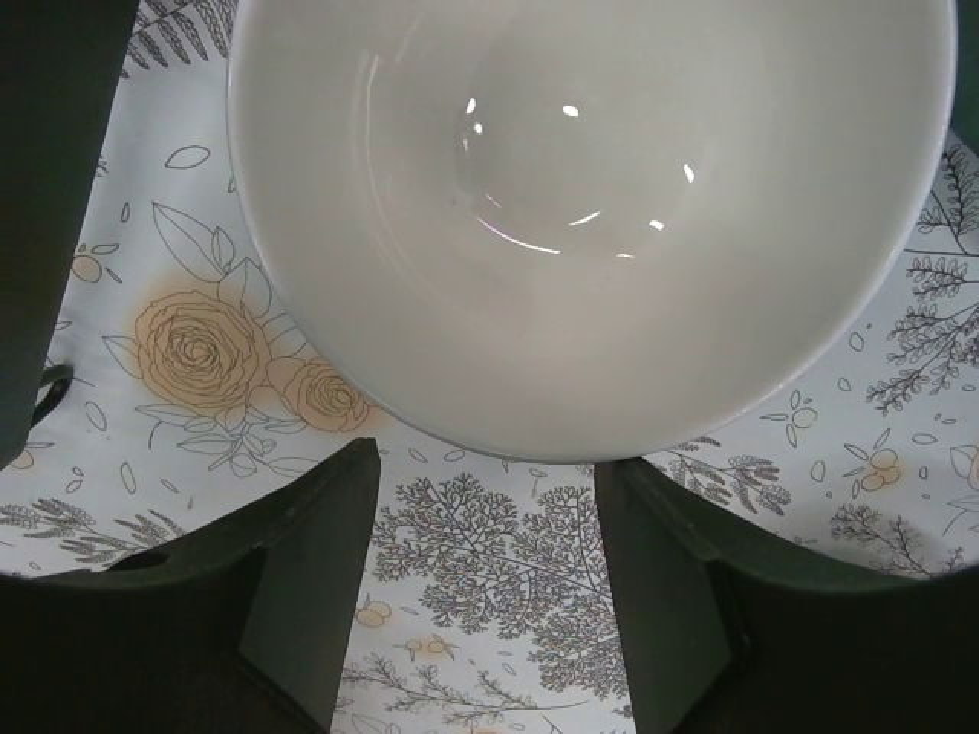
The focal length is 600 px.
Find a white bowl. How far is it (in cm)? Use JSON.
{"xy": [569, 228], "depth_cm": 15.7}
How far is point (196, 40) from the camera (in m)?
0.14
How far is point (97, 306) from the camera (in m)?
0.17
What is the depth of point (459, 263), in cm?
14.6
